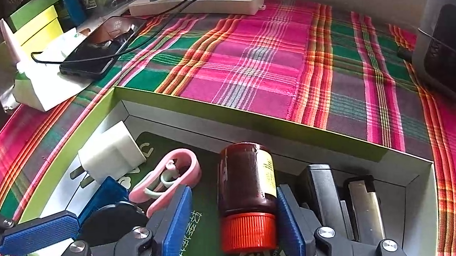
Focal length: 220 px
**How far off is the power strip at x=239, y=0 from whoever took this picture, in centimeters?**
Around 29.0 cm.

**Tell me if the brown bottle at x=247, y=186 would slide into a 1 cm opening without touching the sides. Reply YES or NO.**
NO.

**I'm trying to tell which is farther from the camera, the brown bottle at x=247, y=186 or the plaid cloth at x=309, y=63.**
That would be the plaid cloth.

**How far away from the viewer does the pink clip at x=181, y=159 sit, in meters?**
Looks like 0.137 m.

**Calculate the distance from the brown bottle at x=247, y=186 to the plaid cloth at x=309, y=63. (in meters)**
Looks like 0.168 m.

